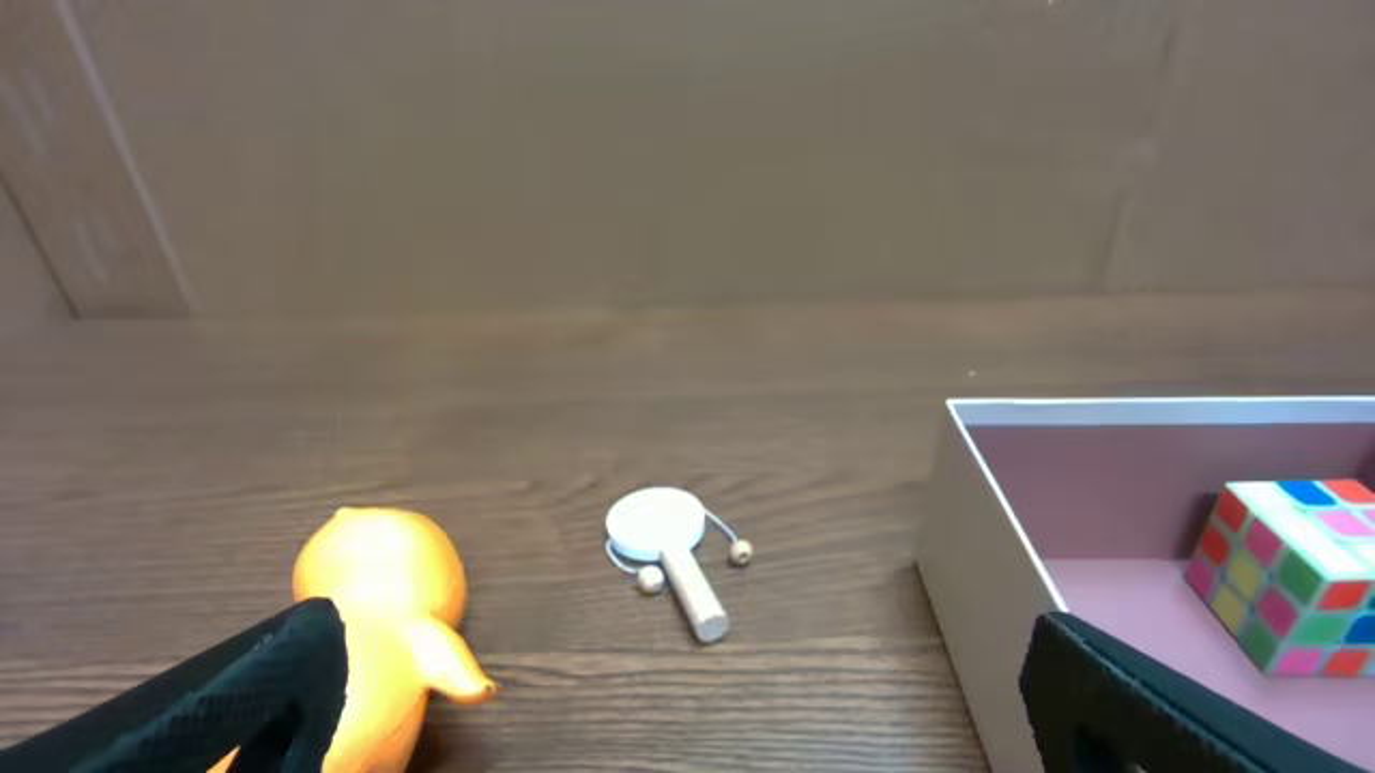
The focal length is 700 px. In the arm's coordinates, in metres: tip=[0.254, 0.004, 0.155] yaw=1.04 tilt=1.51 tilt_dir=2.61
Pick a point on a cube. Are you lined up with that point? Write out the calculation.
Cube: at (1290, 570)
Going straight down, the gripper lands: below the image
Offset right in the image ~ 0.229 m
Offset up in the image ~ 0.130 m
Image right, in the arm's axes = (cos(yaw), sin(yaw)) = (cos(1.04), sin(1.04)) = (0.506, 0.862)
Image up, in the arm's axes = (-sin(yaw), cos(yaw)) = (-0.862, 0.506)
Move = offset right * image right + offset up * image up = 0.229 * (0.506, 0.862) + 0.130 * (-0.862, 0.506) = (0.004, 0.263) m
Target = tip + move = (0.254, 0.004) + (0.004, 0.263) = (0.258, 0.267) m
Distance to move = sqrt(0.004**2 + 0.263**2) = 0.263 m
Lined up (within 0.02 m)? 0.263 >= 0.02, so no
